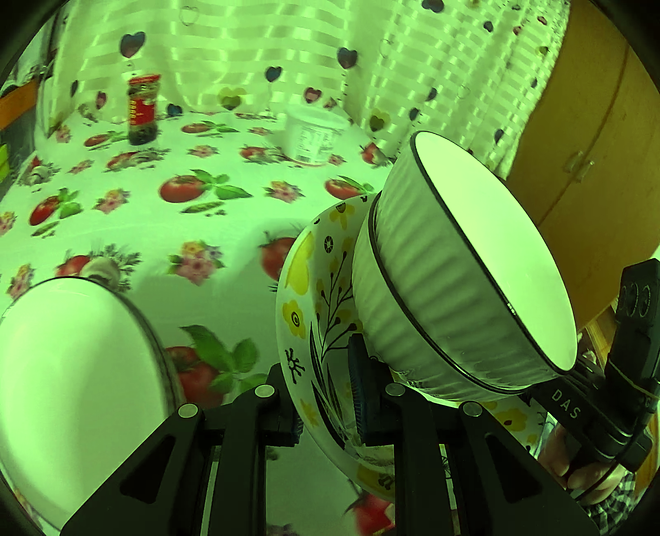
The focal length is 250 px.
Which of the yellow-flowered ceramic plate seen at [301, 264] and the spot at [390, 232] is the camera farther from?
The yellow-flowered ceramic plate seen at [301, 264].
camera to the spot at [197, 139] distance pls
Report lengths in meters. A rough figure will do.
0.38 m.
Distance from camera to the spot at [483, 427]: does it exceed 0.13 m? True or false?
False.
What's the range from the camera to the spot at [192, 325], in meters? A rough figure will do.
0.18 m.
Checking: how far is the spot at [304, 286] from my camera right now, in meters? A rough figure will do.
0.11 m.
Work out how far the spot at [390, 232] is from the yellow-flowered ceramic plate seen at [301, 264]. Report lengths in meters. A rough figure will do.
0.04 m.
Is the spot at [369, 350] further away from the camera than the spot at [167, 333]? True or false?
False.
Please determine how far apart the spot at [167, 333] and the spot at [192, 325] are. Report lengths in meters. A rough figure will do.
0.02 m.
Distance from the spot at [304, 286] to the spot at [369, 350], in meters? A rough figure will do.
0.04 m.
